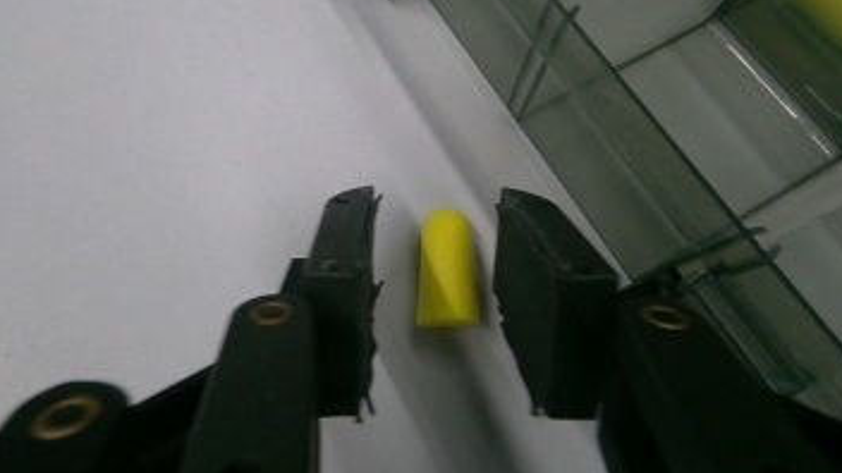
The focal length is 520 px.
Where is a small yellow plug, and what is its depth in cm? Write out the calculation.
Pixel: (446, 268)
Endpoints: (448, 209), (448, 328)
Size in the image = 328 − 209 = 119 px
Actual size ≈ 2.5 cm
Depth = focal length × actual size / size in the image = 520 × 2.5 / 119 = 10.9 cm
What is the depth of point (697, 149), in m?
0.124
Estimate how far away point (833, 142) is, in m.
0.123
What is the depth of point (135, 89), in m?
0.132
